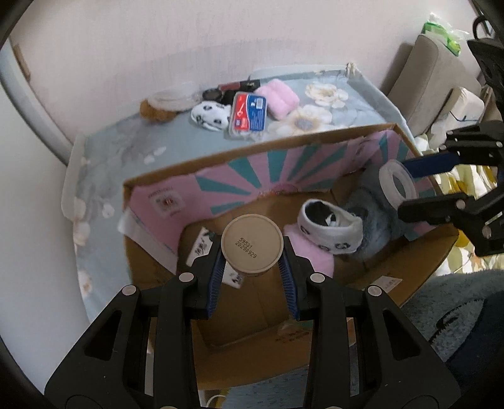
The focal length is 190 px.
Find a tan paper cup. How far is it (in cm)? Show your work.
Pixel: (252, 241)
Opposite edges: (227, 262), (277, 225)
Span in the image = √((277 − 227)² + (262 − 225)²) = 62 px
Physical span ≈ 3.4 cm
Depth = focal length × physical span ÷ span in the image = 190 × 3.4 ÷ 62 = 10.4 cm
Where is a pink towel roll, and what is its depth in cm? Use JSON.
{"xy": [278, 100], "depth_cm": 30.1}
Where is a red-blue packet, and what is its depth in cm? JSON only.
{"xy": [249, 112], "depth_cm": 27.6}
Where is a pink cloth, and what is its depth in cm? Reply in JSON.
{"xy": [314, 254], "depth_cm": 19.2}
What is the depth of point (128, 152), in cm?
26.2
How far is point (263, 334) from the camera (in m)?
0.173
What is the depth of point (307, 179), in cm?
23.2
